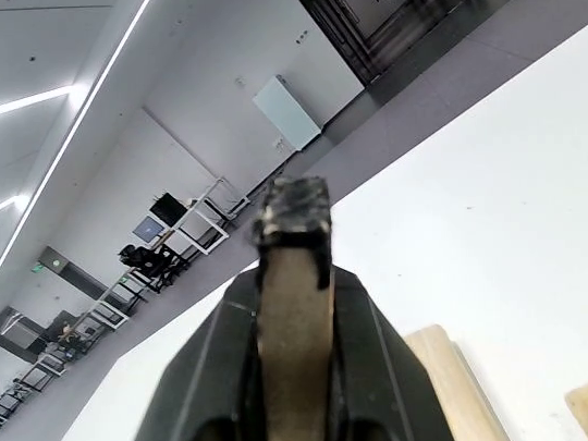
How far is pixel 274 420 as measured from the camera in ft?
0.203

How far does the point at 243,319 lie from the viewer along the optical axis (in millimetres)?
64

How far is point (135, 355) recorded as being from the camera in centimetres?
70.3

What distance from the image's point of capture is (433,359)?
0.522ft

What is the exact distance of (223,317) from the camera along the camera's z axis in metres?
0.064

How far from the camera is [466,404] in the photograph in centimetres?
13.5

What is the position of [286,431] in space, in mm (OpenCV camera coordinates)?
(-1, 42, 63)

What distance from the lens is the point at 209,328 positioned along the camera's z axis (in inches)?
2.48

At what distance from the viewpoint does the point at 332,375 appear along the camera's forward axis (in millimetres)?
59

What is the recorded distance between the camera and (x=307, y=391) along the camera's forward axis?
0.061 metres

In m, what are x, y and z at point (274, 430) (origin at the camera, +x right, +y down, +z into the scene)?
(-0.004, 0.042, 0.062)

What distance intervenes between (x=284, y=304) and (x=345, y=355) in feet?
0.048

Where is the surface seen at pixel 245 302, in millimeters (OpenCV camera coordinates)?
(-10, 17, 68)
